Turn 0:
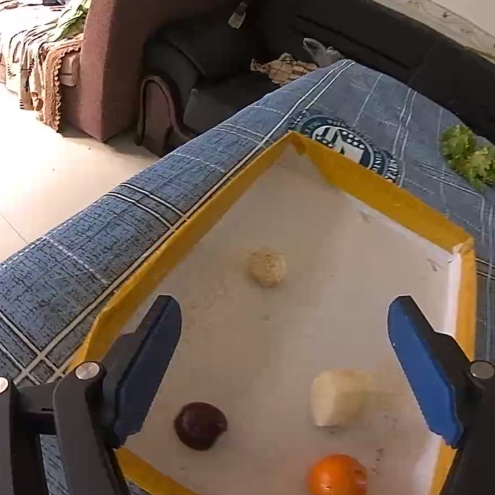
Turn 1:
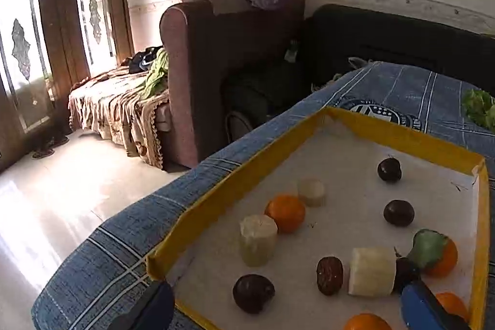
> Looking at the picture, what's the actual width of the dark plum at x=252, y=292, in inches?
1.0
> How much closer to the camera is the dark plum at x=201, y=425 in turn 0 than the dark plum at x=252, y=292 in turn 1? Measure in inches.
1.8
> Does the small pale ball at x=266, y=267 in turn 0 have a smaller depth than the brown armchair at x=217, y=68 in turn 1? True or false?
true
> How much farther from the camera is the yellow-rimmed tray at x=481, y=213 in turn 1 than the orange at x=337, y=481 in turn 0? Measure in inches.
4.4
